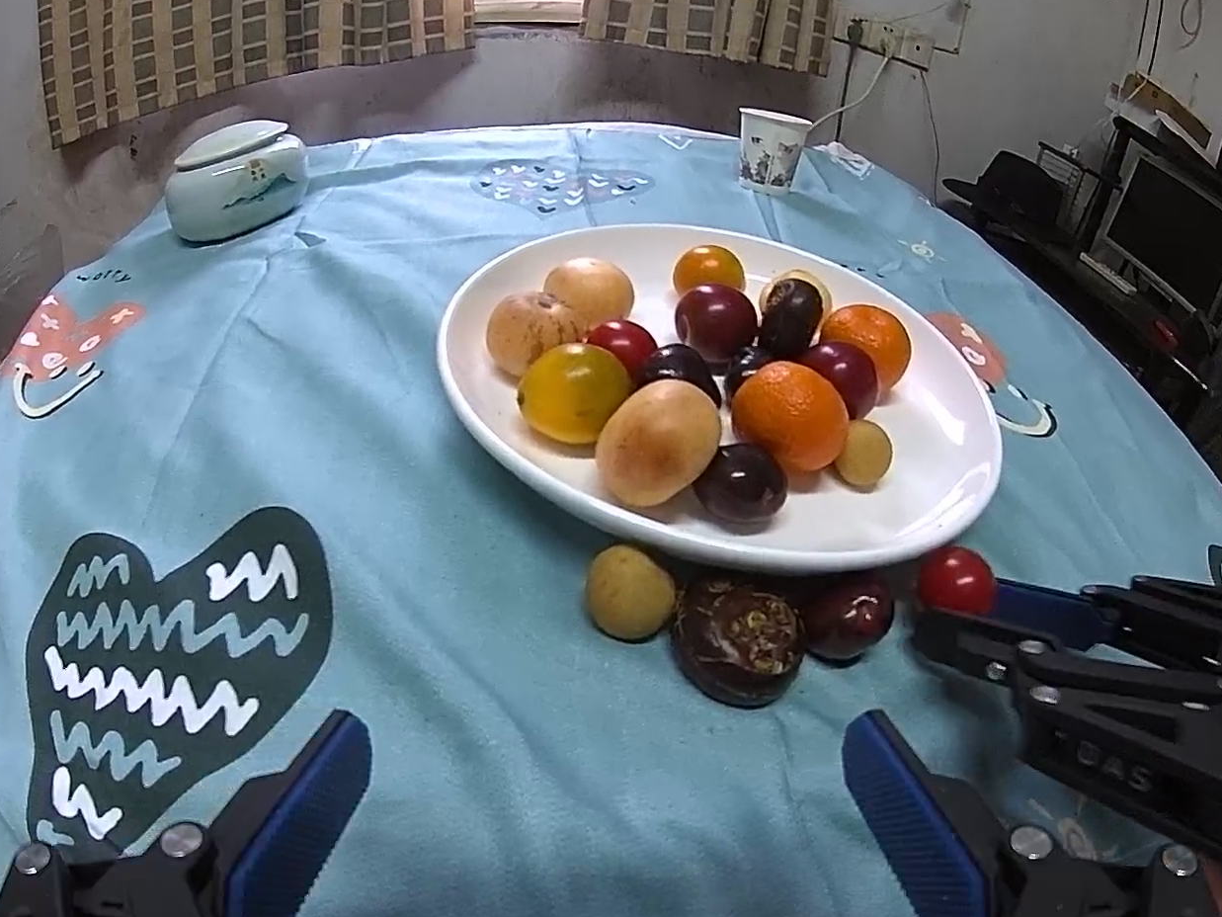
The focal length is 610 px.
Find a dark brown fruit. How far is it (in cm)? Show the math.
Location: (733, 635)
Opposite edges: (672, 625), (800, 663)
Size in pixels = √((800 − 672)² + (663 − 625)²) = 134 px
Real size ≈ 4.0 cm
Distance from the camera = focal length × real size ÷ size in pixels = 610 × 4.0 ÷ 134 = 18.2 cm
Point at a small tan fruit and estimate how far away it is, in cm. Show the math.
Location: (629, 596)
Opposite edges: (591, 565), (664, 626)
Size in pixels = √((664 − 591)² + (626 − 565)²) = 95 px
Real size ≈ 2.9 cm
Distance from the camera = focal length × real size ÷ size in pixels = 610 × 2.9 ÷ 95 = 18.6 cm
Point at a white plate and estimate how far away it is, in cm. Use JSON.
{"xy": [941, 426], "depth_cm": 26.0}
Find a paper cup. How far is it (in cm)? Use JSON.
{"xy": [772, 136], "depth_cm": 46.9}
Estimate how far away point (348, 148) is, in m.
0.555
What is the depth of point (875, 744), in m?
0.099
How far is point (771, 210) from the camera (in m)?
0.466
